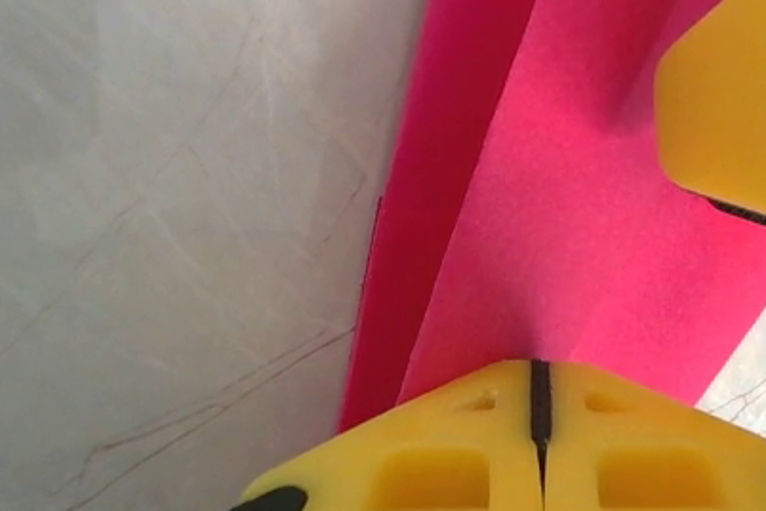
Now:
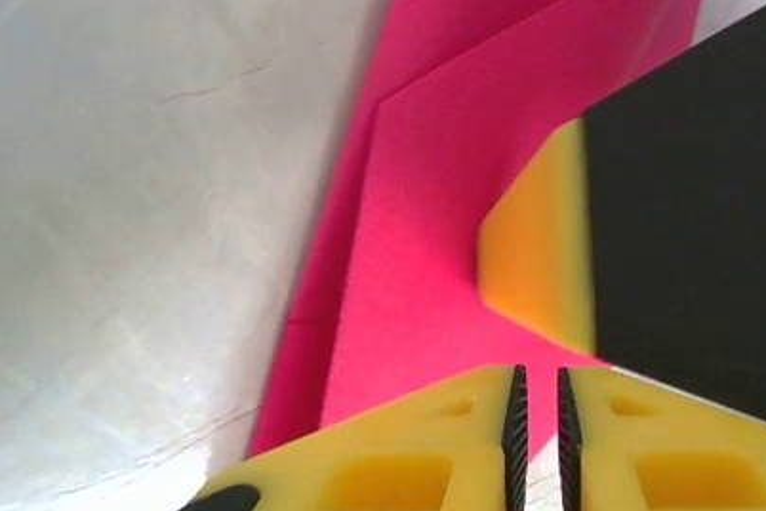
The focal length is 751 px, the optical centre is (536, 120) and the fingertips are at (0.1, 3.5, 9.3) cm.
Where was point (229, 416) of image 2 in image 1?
[315, 342]
